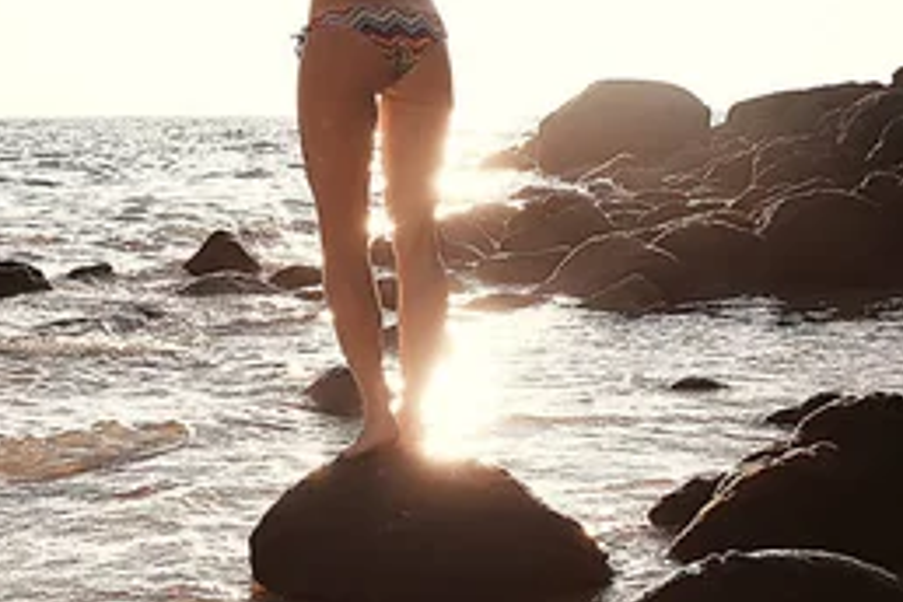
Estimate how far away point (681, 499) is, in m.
5.277
